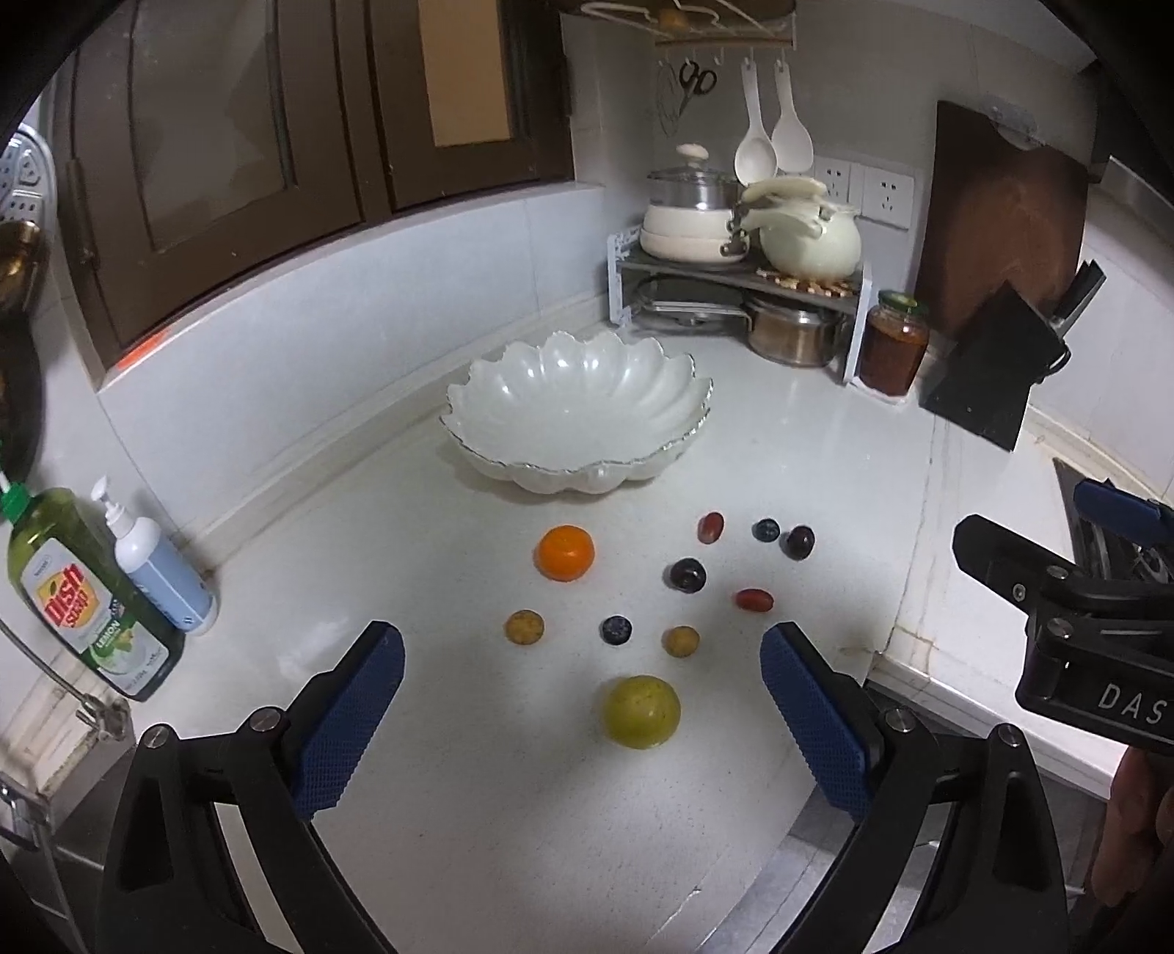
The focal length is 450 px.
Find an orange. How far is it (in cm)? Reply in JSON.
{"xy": [563, 552], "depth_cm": 34.5}
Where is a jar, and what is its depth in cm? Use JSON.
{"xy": [893, 342], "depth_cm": 48.6}
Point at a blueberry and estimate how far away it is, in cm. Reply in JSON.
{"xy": [615, 630], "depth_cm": 31.3}
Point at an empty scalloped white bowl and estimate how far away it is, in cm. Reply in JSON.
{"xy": [580, 404], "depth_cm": 54.2}
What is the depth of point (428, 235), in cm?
45.8
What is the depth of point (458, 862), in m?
0.202
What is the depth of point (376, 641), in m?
0.094
